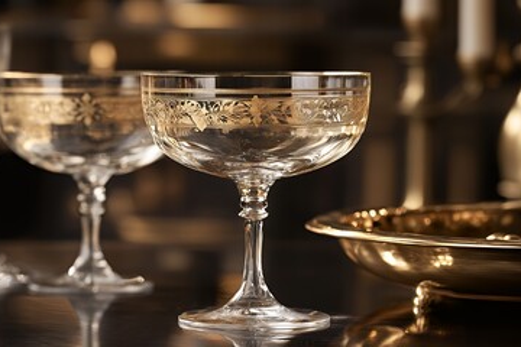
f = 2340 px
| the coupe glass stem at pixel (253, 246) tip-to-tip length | 6 cm |
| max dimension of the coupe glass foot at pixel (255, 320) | 6 cm |
